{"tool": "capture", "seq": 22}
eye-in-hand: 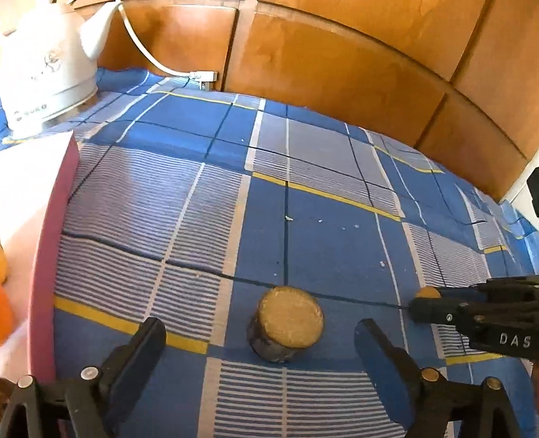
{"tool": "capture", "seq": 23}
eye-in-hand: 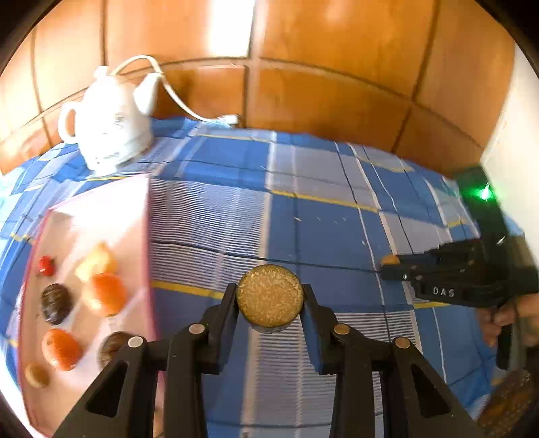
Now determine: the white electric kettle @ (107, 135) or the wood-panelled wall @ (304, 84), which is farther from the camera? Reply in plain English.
The wood-panelled wall lies farther out.
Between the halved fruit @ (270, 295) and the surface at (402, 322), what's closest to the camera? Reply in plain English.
The halved fruit @ (270, 295) is closer to the camera.
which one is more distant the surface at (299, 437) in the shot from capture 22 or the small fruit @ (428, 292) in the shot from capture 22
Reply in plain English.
Looks like the small fruit @ (428, 292) in the shot from capture 22.
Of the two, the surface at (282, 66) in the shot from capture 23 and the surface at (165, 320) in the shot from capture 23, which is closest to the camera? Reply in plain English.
The surface at (165, 320) in the shot from capture 23 is closest.
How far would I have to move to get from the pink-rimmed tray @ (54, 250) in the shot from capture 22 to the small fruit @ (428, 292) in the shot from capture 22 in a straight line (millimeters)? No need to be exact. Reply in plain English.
Around 265 mm, point to point.
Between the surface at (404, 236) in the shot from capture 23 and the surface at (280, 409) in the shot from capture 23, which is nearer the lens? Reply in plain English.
The surface at (280, 409) in the shot from capture 23 is nearer the lens.
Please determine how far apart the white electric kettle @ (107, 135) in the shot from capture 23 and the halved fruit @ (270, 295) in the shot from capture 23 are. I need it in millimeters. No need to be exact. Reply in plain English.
About 344 mm.
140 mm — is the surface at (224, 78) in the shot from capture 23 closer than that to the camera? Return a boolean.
false
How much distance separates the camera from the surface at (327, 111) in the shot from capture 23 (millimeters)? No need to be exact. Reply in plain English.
Around 386 mm.
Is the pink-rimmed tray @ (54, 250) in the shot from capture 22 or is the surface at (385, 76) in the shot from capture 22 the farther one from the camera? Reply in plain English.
the surface at (385, 76) in the shot from capture 22
